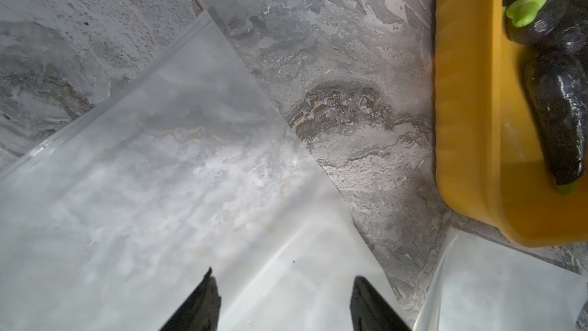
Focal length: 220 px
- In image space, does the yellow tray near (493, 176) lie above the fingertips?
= yes
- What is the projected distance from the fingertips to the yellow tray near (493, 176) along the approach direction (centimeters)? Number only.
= 8.8
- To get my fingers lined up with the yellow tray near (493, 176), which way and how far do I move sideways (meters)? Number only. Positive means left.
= -0.160
